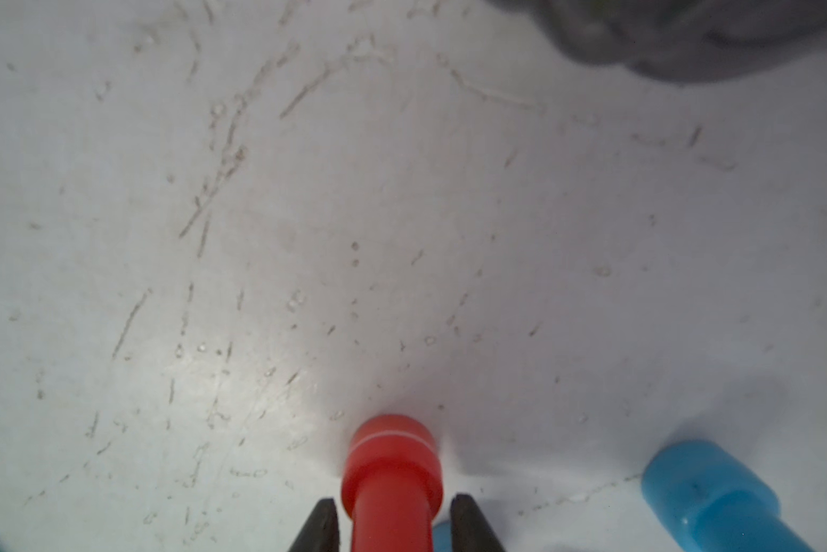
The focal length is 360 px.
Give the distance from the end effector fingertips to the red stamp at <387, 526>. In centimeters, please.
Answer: 2.3 centimetres.
